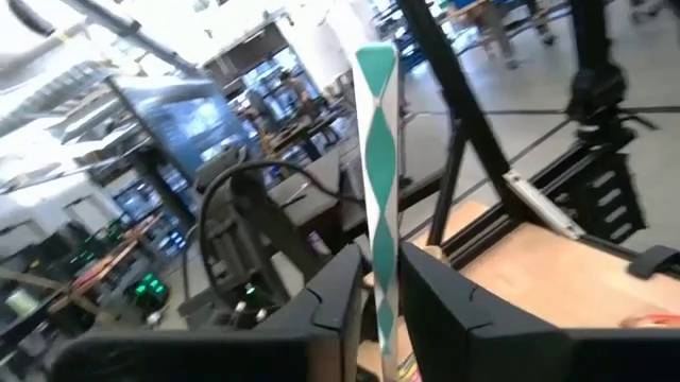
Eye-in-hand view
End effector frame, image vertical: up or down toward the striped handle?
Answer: up
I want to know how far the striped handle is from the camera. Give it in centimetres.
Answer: 8
